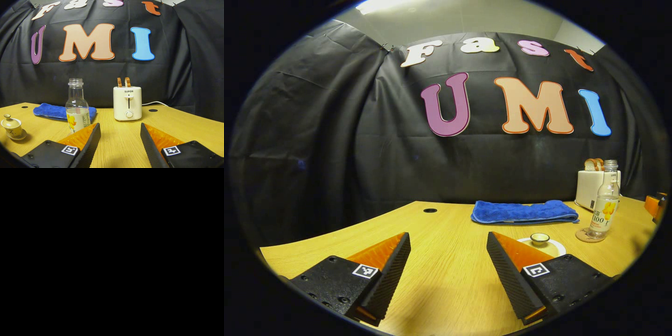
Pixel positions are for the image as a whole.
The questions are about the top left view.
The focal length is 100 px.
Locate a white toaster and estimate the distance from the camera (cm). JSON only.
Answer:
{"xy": [127, 102], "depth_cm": 37.6}

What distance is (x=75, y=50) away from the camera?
584mm

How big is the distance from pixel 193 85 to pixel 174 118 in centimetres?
42.5

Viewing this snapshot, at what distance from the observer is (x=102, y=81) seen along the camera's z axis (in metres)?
0.607

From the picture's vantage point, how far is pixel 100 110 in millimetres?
579

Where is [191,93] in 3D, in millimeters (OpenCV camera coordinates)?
(594, 88, 556)

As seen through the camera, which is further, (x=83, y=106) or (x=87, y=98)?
(x=87, y=98)

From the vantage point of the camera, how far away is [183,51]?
0.552m

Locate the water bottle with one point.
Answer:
(76,107)

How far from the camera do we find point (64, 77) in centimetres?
59.9

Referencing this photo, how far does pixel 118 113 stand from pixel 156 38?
625 mm

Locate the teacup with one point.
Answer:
(12, 126)

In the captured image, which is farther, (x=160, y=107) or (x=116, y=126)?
(x=160, y=107)

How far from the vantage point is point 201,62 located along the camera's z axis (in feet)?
1.481

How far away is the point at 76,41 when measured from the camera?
579mm

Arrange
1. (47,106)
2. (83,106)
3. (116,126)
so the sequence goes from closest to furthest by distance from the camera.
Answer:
(83,106) < (116,126) < (47,106)

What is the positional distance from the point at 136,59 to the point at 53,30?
707 mm

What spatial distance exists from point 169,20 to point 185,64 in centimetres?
47.9

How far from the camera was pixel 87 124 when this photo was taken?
0.721 ft

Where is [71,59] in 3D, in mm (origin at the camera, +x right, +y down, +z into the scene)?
(-269, -179, 588)
